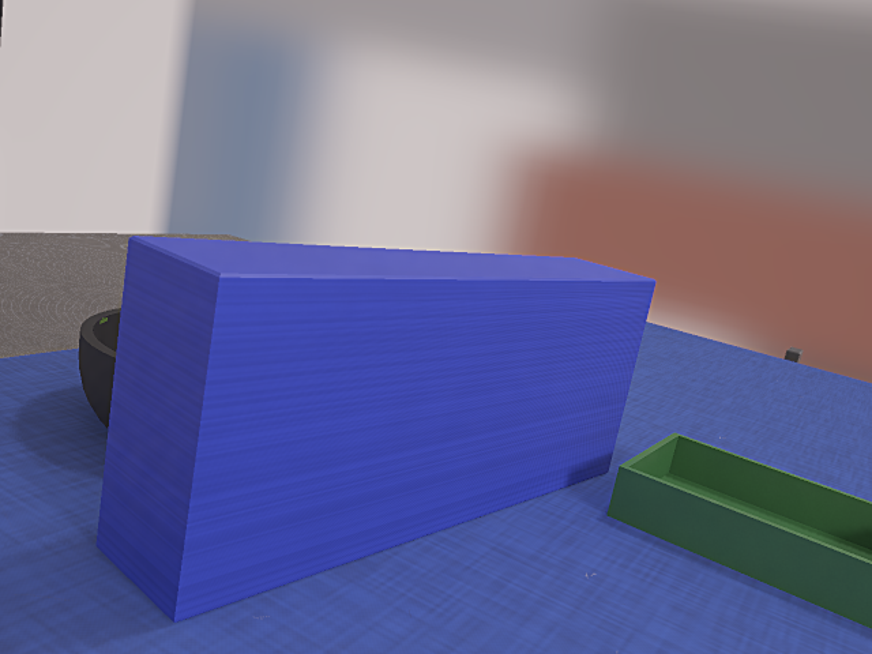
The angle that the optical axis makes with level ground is 12°.
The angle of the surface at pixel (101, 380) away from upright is 6°.
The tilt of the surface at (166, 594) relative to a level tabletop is 90°.
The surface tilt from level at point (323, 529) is 90°.
